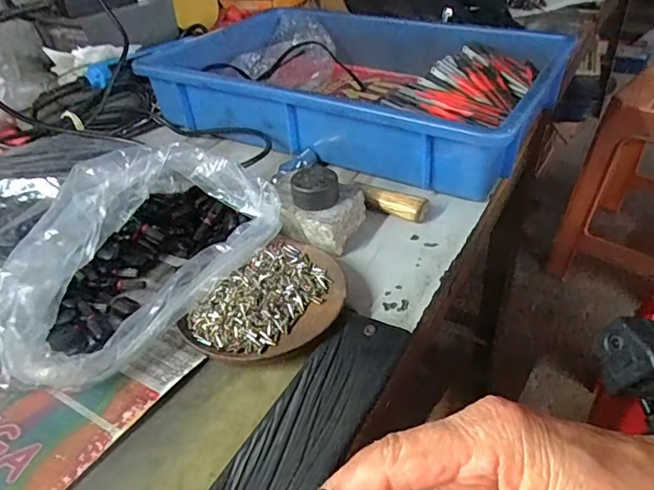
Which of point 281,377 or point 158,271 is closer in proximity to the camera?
point 281,377

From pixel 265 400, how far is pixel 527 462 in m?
0.172

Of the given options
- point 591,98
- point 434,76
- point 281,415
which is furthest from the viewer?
point 591,98

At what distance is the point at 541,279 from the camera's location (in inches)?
51.69

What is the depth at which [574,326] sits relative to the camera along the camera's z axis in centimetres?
119.4

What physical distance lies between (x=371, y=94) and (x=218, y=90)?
218mm

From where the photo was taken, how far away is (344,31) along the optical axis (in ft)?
2.368

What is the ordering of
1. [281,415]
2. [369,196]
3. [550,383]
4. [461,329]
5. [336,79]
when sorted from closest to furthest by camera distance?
1. [281,415]
2. [369,196]
3. [336,79]
4. [461,329]
5. [550,383]

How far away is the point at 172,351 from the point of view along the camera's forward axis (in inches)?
13.29

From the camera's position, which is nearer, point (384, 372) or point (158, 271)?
point (384, 372)

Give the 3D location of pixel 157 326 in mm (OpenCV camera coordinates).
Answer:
(-107, 52, 329)

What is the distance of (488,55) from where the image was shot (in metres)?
0.590

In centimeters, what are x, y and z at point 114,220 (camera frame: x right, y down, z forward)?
(-16.3, -1.9, 39.9)

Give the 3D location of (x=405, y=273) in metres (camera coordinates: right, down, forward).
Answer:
(0.060, 0.022, 0.385)

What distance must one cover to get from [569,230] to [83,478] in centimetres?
122.2

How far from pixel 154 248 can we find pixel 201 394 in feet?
0.495

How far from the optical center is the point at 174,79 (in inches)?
21.77

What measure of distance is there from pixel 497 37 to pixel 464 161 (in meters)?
0.275

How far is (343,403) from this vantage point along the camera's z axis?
29.1cm

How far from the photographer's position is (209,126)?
0.585 meters

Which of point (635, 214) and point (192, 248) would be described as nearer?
point (192, 248)

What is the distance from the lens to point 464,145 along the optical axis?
1.359ft

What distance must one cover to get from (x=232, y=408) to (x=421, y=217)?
224mm
